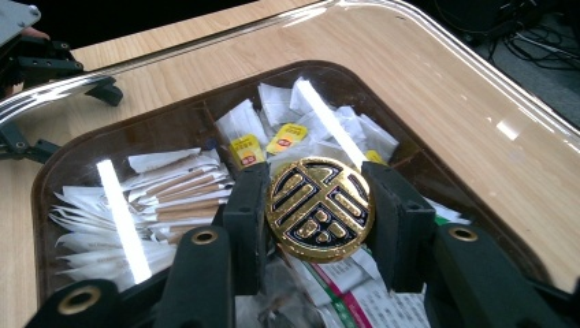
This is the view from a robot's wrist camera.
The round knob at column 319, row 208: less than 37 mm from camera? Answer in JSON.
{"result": false}
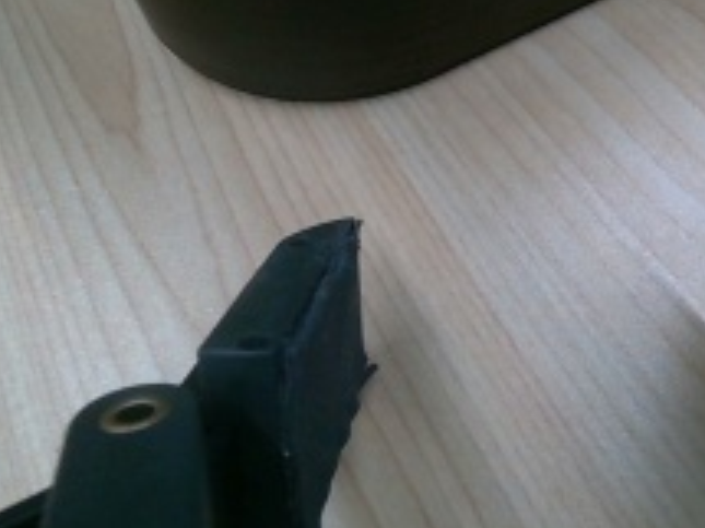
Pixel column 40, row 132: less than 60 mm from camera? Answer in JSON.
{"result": false}
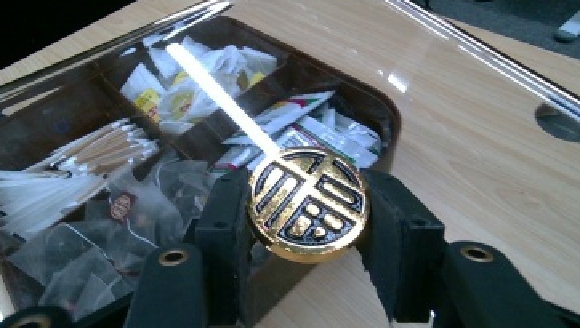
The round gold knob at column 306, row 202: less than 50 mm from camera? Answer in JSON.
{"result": false}
